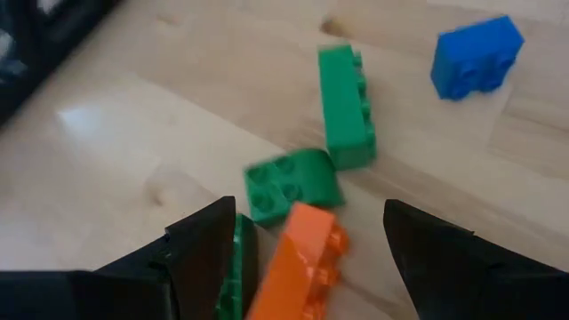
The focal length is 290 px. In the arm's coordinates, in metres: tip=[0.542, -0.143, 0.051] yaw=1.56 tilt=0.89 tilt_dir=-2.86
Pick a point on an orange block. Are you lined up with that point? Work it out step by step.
Orange block: pixel (300, 267)
Spot straight below the gripper: (322, 223)
Offset right in the image: about -0.010 m
Offset up in the image: about -0.017 m
Image right, in the arm's axes = (cos(yaw), sin(yaw)) = (cos(1.56), sin(1.56)) = (0.011, 1.000)
Image up, in the arm's axes = (-sin(yaw), cos(yaw)) = (-1.000, 0.011)
Move = offset right * image right + offset up * image up = -0.010 * (0.011, 1.000) + (-0.017) * (-1.000, 0.011) = (0.017, -0.010) m
New position = tip + move = (0.542, -0.143) + (0.017, -0.010) = (0.559, -0.153) m
Distance to move = sqrt(0.017^2 + (-0.010)^2) = 0.01972 m
Lined up (within 0.02 m)? 0.01972 < 0.02, so yes
